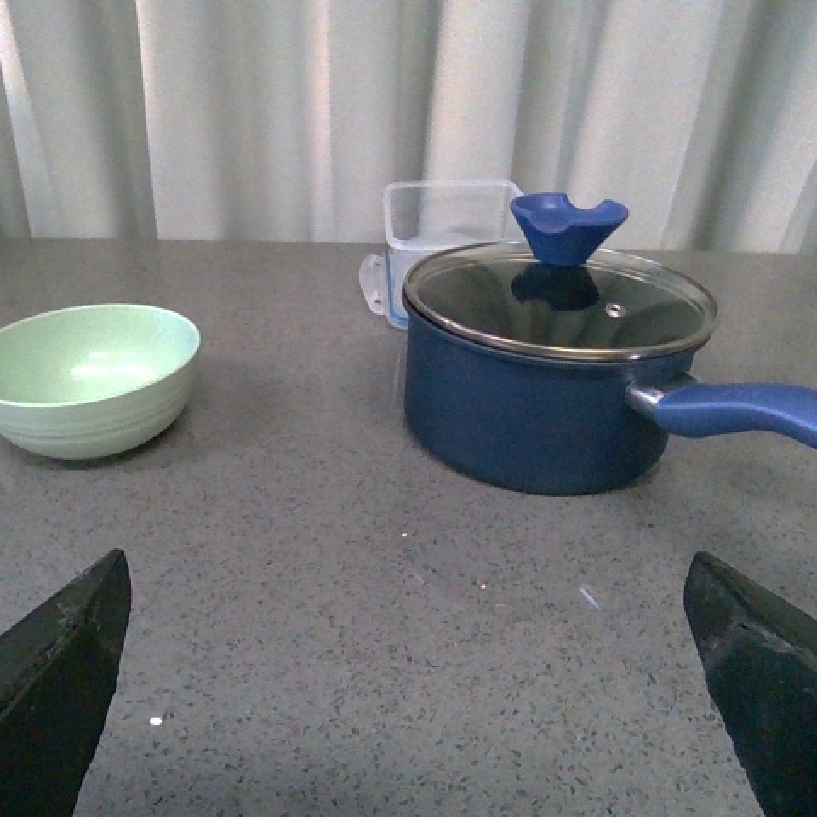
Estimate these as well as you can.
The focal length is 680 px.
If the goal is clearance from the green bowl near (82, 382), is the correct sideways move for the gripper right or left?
Right
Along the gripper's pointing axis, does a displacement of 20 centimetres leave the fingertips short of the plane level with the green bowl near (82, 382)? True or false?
True
